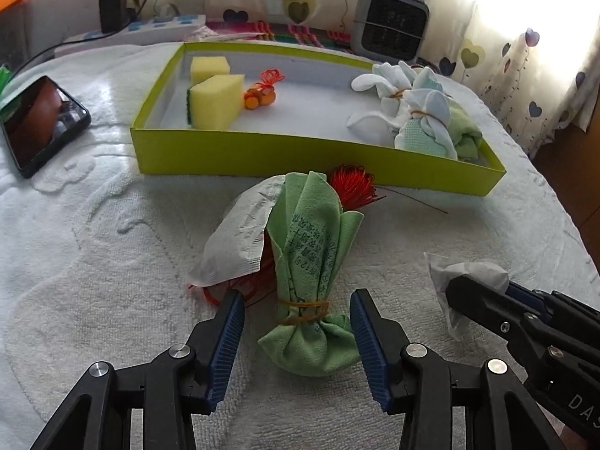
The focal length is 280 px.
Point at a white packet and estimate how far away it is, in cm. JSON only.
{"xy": [233, 250], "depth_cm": 10.6}
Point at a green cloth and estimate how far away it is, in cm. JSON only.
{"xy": [310, 229], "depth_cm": 11.7}
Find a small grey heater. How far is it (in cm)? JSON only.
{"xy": [391, 20], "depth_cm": 32.5}
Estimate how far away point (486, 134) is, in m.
0.304
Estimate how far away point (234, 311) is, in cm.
10.3
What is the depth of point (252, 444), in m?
0.089
